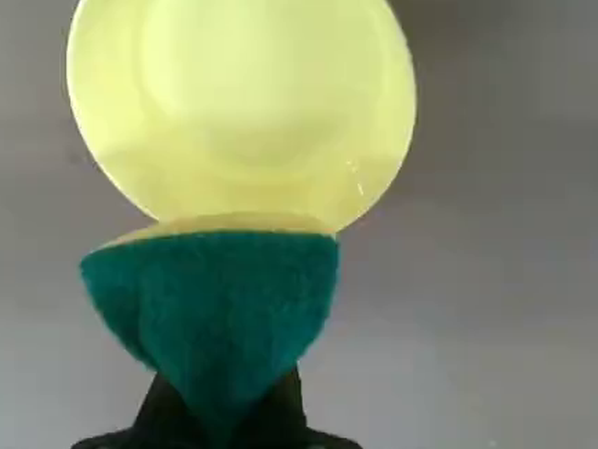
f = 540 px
depth reading for the surface at (340, 306) (centimeters):
29
depth to the small yellow dish near (240, 72) (centimeters):
21
the small yellow dish near (240, 72) to the surface at (366, 105) straight line (centimeters):
5
range to the sponge near (218, 308) (centimeters):
12
estimated 3D distance, the surface at (336, 116) to the surface at (54, 340) (centimeters):
24
